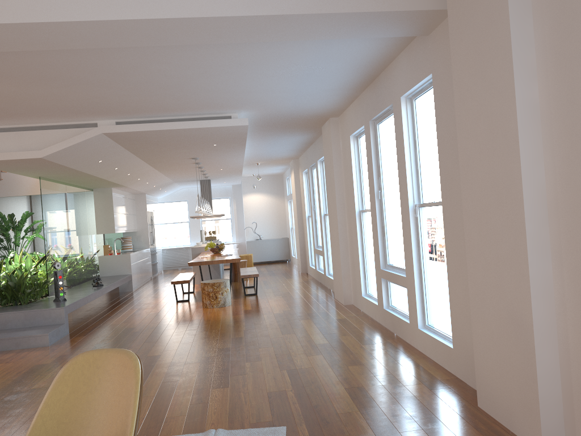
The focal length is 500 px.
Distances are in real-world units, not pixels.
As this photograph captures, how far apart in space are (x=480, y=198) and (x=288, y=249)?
1254cm

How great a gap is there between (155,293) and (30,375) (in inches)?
213

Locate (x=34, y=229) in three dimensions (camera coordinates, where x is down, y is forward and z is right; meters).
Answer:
(0.25, 11.33, -5.76)

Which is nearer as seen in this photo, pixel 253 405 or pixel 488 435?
pixel 488 435

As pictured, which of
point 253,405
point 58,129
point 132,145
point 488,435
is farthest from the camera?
point 132,145

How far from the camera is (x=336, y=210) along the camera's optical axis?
23.9ft

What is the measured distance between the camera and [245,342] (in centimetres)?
547

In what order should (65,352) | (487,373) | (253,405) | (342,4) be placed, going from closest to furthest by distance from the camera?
(487,373)
(342,4)
(253,405)
(65,352)

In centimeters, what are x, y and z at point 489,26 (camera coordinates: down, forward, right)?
(-104, 275, 109)

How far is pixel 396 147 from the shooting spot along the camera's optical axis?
4.84 meters

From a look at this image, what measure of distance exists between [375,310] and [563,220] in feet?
12.3

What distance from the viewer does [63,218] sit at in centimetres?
888

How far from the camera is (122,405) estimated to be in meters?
2.23

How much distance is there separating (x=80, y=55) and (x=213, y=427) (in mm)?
2968

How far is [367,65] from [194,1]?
2107 mm

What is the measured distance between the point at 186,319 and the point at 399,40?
15.6 ft

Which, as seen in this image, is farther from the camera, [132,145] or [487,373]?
[132,145]

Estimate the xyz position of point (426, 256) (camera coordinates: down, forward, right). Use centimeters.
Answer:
(35, 447, 121)

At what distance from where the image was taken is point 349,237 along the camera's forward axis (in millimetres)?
7125

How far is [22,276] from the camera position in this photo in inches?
283

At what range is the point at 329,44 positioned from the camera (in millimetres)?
4154

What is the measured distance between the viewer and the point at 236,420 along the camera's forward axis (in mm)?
3314
